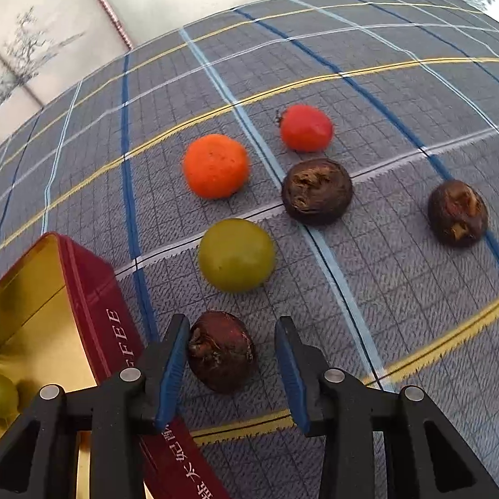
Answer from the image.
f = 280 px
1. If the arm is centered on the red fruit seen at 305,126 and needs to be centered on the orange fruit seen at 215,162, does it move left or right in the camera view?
left
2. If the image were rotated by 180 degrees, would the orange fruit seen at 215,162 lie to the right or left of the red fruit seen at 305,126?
right
